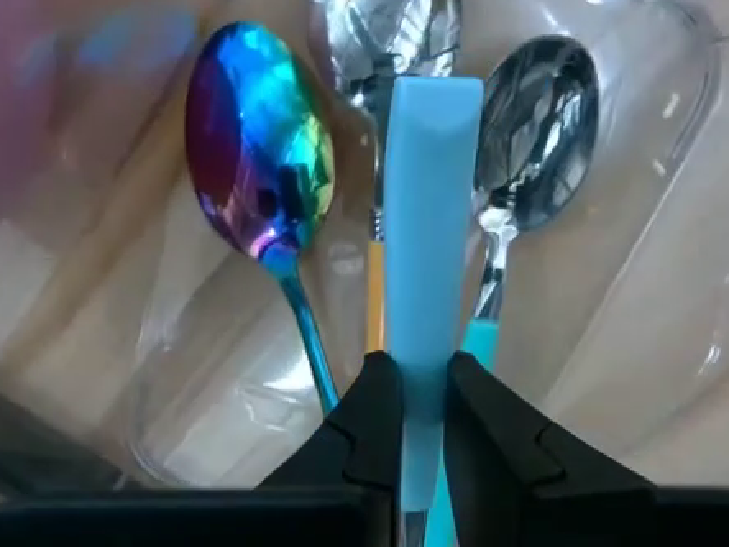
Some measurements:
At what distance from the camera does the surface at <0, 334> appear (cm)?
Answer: 19.9 centimeters
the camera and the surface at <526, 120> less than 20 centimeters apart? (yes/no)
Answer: Yes
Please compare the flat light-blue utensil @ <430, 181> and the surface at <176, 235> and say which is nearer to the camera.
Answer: The flat light-blue utensil @ <430, 181>
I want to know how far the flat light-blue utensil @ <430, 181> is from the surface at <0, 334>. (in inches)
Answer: 7.5 inches
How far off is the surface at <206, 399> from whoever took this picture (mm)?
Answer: 204 millimeters
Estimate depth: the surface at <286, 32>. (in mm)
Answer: 157 millimeters
